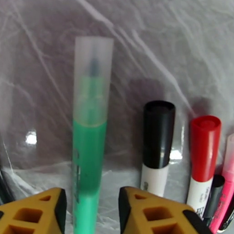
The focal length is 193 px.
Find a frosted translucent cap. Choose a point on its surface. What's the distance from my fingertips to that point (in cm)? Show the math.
Where the fingertips would meet: at (99, 194), depth ≈ 9.0 cm
Frosted translucent cap: at (93, 80), depth ≈ 7.4 cm
Ahead = object depth − fingertip depth = 7.4 − 9.0 = -1.6 cm
Right of the fingertips ≈ -0.3 cm
Down from the fingertips ≈ -5.6 cm
Total distance = √(ahead² + right² + down²) = √((-1.6)² + (-0.3)² + (-5.6)²) = 5.8 cm
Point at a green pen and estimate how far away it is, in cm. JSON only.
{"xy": [89, 158], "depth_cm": 8.3}
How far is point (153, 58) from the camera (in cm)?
8.4
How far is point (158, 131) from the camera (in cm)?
8.0
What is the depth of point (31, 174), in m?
0.103
